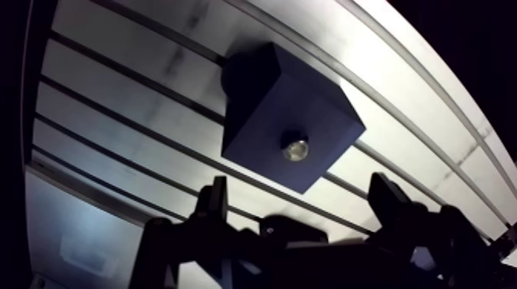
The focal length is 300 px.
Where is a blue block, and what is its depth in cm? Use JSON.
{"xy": [269, 100], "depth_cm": 18.2}
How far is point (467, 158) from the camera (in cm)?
30.1
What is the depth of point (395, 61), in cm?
23.5
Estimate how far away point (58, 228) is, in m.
0.361
